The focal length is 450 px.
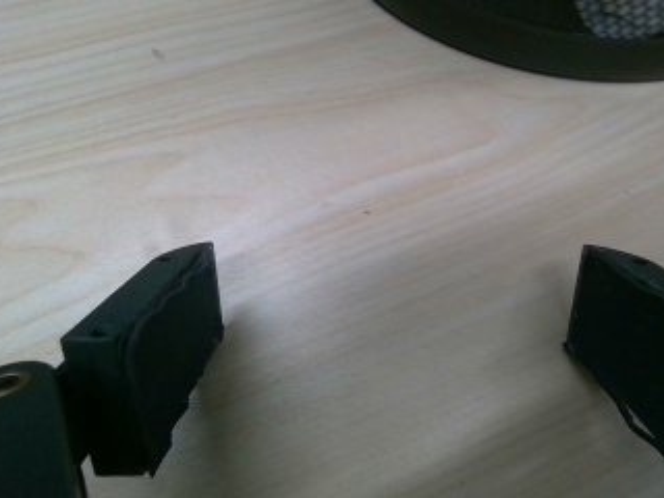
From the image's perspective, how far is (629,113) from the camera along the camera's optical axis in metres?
0.134

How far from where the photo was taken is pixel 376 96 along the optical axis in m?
0.140

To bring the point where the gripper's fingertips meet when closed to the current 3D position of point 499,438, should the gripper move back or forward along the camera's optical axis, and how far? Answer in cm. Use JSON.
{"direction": "back", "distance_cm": 1.8}

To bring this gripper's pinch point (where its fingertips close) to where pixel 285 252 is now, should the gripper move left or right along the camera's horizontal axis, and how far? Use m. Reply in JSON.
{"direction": "left", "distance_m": 0.029}

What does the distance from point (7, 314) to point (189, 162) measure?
58 mm

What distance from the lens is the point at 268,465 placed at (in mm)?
94

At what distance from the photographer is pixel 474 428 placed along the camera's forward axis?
95mm

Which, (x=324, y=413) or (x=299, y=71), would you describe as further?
(x=299, y=71)

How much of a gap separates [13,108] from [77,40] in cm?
3.3

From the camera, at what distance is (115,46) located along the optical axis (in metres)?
0.154

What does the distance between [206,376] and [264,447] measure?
2.1 centimetres

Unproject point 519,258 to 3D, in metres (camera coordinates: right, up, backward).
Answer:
(0.049, -0.002, -0.113)

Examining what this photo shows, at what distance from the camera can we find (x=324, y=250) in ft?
0.381

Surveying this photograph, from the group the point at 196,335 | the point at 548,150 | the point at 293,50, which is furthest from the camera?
the point at 293,50

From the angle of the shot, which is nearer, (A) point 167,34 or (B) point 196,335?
(B) point 196,335

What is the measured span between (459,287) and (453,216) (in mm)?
20

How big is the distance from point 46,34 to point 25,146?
5.0 cm

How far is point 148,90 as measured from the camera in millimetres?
144

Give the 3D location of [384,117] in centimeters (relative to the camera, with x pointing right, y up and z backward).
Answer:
(1.6, 4.0, -13.6)

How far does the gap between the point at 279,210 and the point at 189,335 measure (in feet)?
0.170

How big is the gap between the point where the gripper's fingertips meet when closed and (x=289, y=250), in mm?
29

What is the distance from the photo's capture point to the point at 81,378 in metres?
0.062

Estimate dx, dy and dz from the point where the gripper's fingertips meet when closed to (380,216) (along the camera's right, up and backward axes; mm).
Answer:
(-4, 15, -8)

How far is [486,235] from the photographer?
11.7 cm

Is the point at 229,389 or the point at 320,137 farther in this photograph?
the point at 320,137

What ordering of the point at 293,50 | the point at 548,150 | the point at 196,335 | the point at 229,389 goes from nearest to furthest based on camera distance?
1. the point at 196,335
2. the point at 229,389
3. the point at 548,150
4. the point at 293,50

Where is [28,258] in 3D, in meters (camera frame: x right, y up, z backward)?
(-0.077, -0.002, -0.118)
